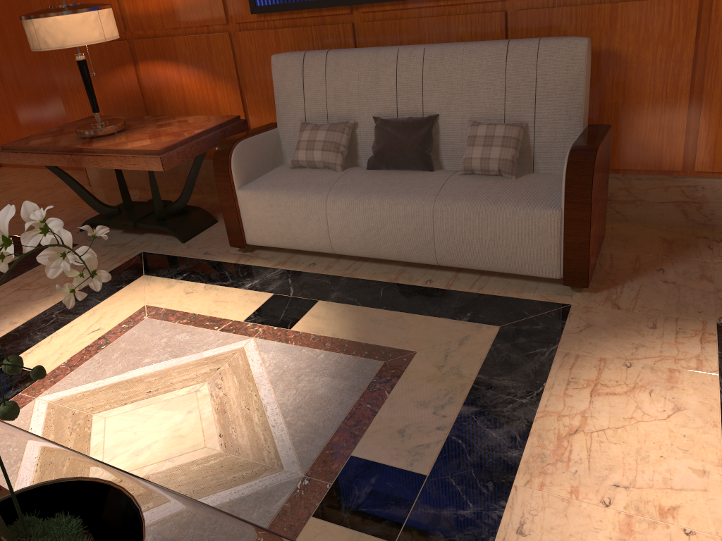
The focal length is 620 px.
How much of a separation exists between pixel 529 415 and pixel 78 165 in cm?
264

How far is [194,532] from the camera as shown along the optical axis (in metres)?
1.05

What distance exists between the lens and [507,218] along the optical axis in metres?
2.53

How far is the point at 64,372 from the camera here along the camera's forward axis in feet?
8.06

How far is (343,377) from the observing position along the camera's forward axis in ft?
7.26

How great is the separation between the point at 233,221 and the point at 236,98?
964 mm

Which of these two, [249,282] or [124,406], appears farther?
[249,282]

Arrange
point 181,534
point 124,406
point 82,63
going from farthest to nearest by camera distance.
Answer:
point 82,63 → point 124,406 → point 181,534

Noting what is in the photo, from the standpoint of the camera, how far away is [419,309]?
2.58 m

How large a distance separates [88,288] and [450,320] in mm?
1843

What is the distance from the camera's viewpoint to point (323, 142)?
121 inches

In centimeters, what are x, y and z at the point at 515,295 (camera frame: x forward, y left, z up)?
(259, -64, -21)

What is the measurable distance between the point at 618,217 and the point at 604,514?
1.88m

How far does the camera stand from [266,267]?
3.11 meters

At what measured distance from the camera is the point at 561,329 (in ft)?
7.65

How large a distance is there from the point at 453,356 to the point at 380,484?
2.11 feet

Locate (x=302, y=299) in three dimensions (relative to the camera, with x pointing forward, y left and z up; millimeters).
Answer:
(2775, 261, -238)

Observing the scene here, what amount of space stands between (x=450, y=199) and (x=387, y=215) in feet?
0.97

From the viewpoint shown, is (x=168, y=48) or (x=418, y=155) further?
(x=168, y=48)

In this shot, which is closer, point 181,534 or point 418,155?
point 181,534

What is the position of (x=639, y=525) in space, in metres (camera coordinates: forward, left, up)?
(1.53, -0.68, -0.69)

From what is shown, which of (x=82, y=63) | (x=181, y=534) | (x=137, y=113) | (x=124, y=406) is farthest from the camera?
(x=137, y=113)

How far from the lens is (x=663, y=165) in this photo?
2.89 m
